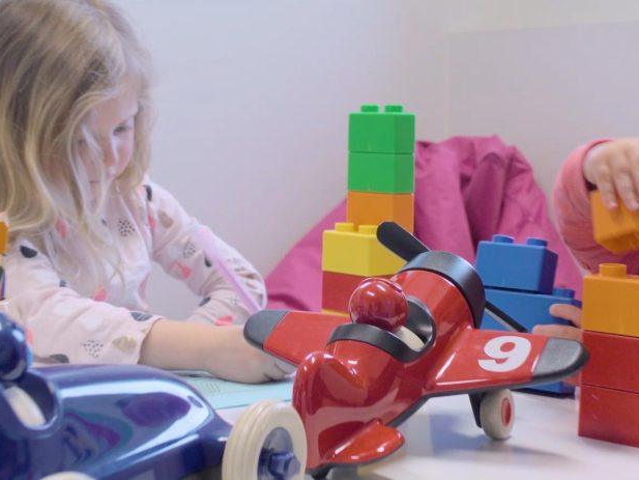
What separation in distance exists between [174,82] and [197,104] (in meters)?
0.07

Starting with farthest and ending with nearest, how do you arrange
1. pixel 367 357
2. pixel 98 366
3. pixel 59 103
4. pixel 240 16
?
pixel 240 16, pixel 59 103, pixel 367 357, pixel 98 366

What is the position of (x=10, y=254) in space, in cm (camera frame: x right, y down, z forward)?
(-29, 1, 99)

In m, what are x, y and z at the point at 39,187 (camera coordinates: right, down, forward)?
(-0.27, -0.05, 1.00)

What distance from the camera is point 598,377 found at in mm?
689

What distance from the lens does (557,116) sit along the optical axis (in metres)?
2.15

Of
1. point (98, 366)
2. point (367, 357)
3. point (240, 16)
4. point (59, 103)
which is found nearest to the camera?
point (98, 366)

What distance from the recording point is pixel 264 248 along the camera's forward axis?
207 centimetres

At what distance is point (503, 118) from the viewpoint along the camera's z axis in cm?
226

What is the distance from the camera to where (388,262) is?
77cm

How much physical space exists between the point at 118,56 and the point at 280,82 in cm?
100

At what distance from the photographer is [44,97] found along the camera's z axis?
39.9 inches

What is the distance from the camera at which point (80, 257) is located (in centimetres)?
106

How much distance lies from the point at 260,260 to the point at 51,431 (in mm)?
1637

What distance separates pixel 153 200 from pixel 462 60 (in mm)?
1271

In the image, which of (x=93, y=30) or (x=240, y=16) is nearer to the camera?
(x=93, y=30)

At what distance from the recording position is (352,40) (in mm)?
2162

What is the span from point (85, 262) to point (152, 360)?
20cm

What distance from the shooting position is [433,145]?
215cm

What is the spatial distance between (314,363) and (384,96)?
172 centimetres

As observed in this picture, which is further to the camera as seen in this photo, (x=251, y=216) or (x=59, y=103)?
(x=251, y=216)

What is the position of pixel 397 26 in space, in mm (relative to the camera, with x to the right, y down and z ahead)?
(164, -450, 2239)

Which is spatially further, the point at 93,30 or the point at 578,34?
the point at 578,34
